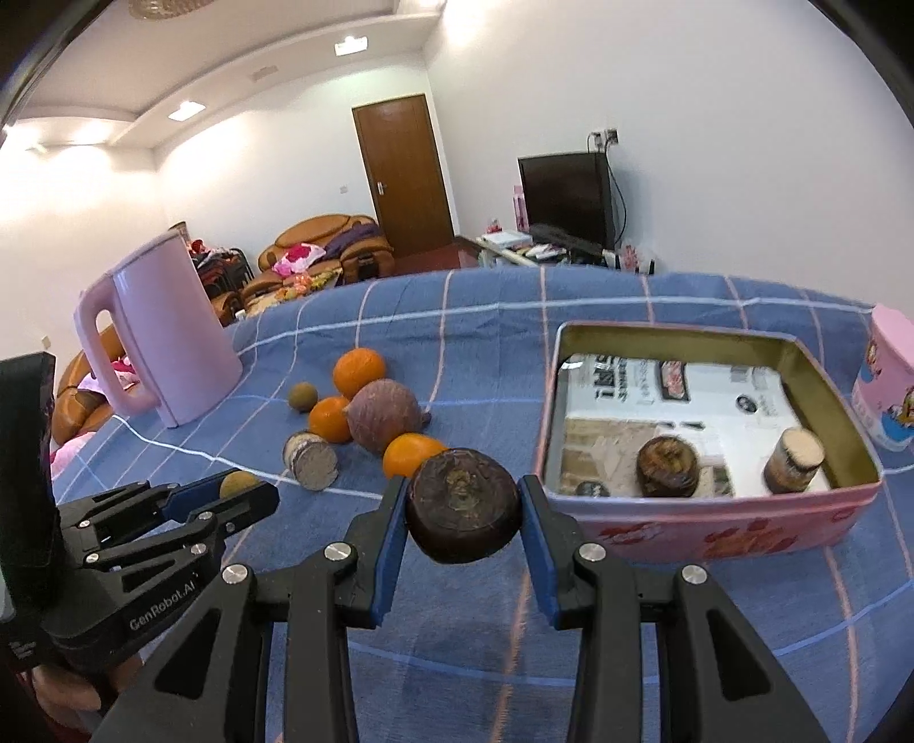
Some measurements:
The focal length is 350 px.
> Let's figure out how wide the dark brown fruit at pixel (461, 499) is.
around 36 mm
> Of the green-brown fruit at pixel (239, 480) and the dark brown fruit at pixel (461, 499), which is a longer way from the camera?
the green-brown fruit
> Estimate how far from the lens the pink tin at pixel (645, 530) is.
around 122 mm
